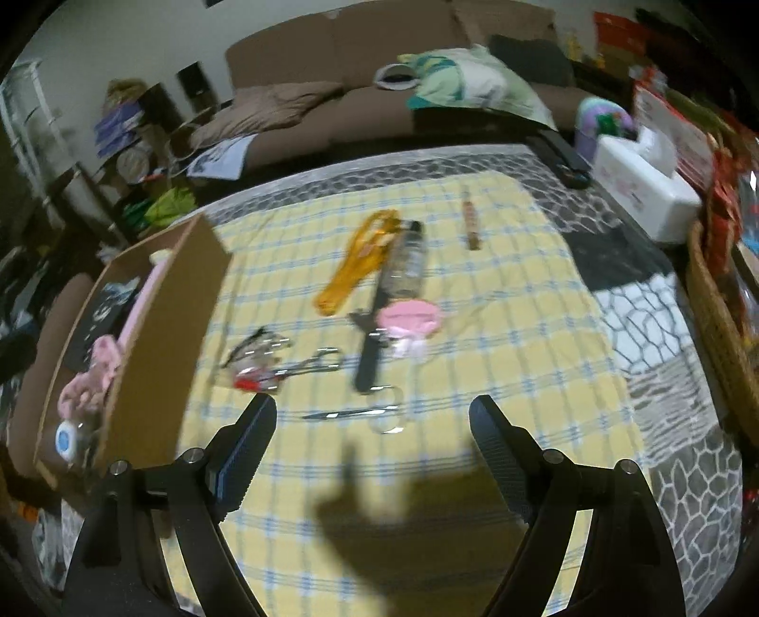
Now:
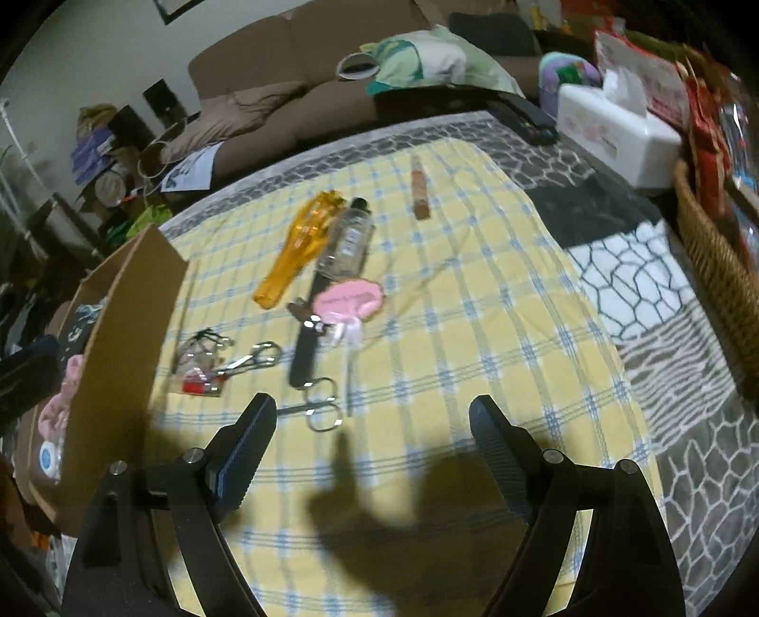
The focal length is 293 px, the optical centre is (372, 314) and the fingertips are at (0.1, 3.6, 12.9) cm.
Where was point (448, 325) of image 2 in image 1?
[496, 350]
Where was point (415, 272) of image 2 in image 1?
[469, 299]
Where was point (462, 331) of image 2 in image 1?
[508, 355]
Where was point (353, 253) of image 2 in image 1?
[413, 275]
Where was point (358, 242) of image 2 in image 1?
[417, 264]
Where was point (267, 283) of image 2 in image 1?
[329, 291]
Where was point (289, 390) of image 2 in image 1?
[352, 395]
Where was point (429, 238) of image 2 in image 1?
[479, 268]
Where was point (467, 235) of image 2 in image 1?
[513, 271]
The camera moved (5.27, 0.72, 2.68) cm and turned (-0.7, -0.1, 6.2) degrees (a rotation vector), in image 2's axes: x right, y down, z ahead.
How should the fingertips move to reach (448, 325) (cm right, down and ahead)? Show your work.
In image 1: (496, 350)
Lens distortion: too large to triangulate
Depth by eye: about 19.7 cm
Right of the camera = (x - centre x) * depth / focal length = (448 - 372) * 19.7 / 293 = 5.1 cm
Down from the camera = (y - centre y) * depth / focal length = (325 - 314) * 19.7 / 293 = 0.7 cm
From the fingertips = (right, down, depth) - fingertips = (5.1, 0.7, 19.7) - (0.1, 3.6, 12.9) = (5.0, -2.9, 6.8) cm
Would closing now pinch that exact spot? no
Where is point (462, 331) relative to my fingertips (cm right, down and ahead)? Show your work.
In image 1: (508, 355)
Lens distortion: too large to triangulate
Depth by eye: about 19.2 cm
Right of the camera: about 6.1 cm
Down from the camera: about 1.1 cm
From the fingertips = (right, down, depth) - fingertips = (6.1, 1.1, 19.2) - (0.1, 3.6, 12.9) = (6.0, -2.5, 6.3) cm
Would closing now pinch that exact spot? no
